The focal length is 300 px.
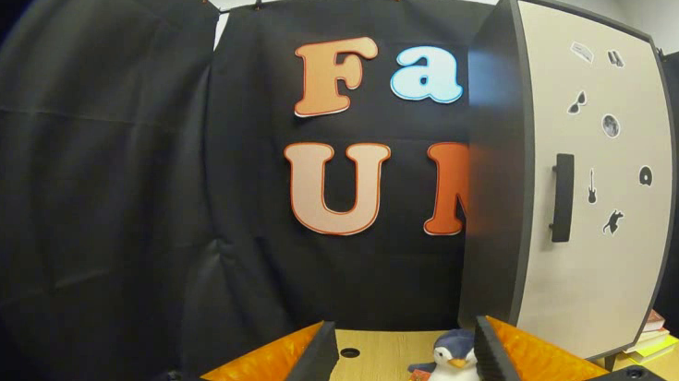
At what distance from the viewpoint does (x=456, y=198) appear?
2.610ft

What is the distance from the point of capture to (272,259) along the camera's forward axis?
0.943 metres

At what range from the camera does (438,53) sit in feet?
2.739

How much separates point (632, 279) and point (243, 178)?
1070mm

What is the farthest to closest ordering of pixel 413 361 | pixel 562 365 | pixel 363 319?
1. pixel 363 319
2. pixel 413 361
3. pixel 562 365

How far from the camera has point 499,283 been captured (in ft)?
1.412

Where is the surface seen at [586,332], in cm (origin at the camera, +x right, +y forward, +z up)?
(43.5, 33.4, -31.2)

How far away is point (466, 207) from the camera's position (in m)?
0.789

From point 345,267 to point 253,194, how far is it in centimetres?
39.7

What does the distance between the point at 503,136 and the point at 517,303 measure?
1.072ft

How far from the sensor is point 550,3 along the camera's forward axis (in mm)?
322

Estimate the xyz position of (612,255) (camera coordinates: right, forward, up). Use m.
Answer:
(0.454, 0.322, -0.133)

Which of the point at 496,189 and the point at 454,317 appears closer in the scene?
the point at 496,189

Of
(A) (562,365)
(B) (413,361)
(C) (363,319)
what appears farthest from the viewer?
(C) (363,319)

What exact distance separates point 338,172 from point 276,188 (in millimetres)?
213

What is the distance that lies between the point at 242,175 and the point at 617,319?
1091 millimetres

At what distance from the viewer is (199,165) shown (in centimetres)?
83.1

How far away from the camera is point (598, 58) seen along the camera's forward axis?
1.018 ft

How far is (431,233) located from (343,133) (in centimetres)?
43.5

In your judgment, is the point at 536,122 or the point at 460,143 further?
the point at 460,143

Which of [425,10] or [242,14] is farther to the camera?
[242,14]

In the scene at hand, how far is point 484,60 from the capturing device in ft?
1.703

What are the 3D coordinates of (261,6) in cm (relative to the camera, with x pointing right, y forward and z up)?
(-36.6, 93.6, 82.4)
